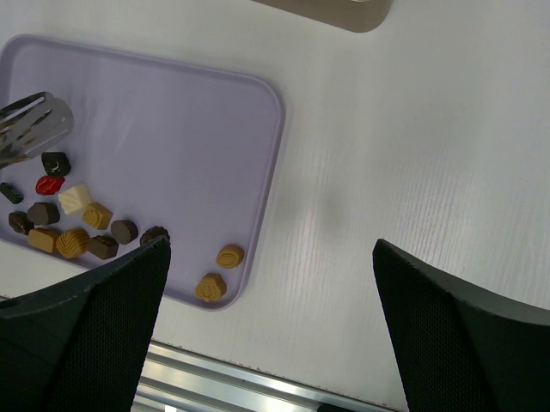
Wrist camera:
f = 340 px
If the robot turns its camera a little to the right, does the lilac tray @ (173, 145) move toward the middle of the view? no
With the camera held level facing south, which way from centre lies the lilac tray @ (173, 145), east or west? east
